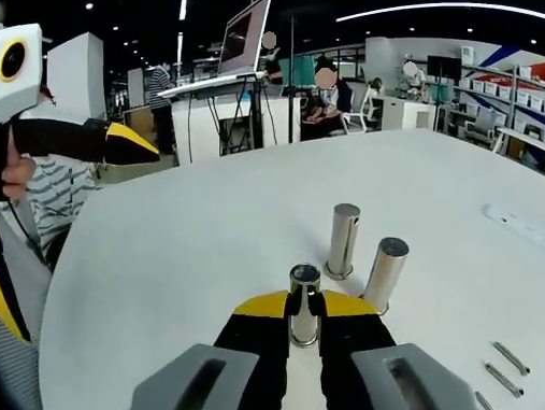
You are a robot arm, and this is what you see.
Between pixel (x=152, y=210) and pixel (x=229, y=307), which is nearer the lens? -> pixel (x=229, y=307)
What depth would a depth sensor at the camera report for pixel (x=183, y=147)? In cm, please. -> 183.4 centimetres
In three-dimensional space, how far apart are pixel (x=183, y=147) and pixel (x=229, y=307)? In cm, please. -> 191.7 centimetres
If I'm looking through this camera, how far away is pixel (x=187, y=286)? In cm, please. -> 17.9 centimetres
